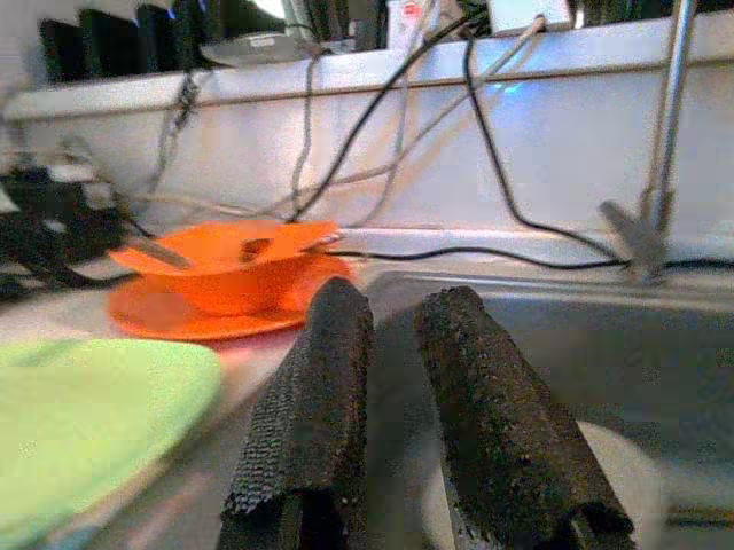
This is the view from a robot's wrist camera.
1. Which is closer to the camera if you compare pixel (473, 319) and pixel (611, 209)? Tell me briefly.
I'd say pixel (473, 319).
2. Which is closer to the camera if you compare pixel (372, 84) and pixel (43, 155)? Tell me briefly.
I'd say pixel (372, 84).
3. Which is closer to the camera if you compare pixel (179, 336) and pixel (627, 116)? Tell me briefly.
I'd say pixel (179, 336).
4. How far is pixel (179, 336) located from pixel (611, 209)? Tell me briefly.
Approximately 38.1cm.
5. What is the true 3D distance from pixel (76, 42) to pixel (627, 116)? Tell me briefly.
I'd say 80.6cm.
